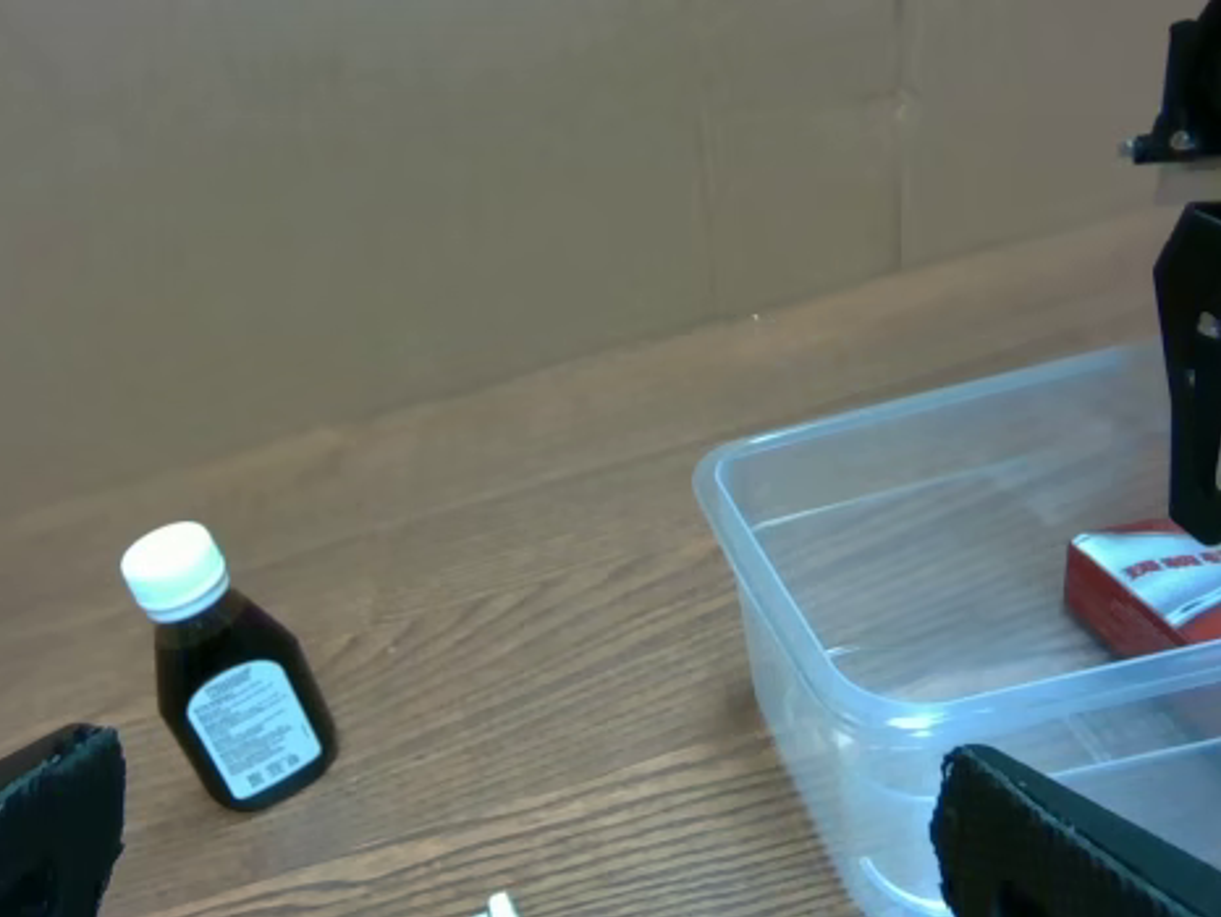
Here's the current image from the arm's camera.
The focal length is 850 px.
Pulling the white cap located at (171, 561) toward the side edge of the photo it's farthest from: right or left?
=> right
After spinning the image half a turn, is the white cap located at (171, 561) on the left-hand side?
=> no
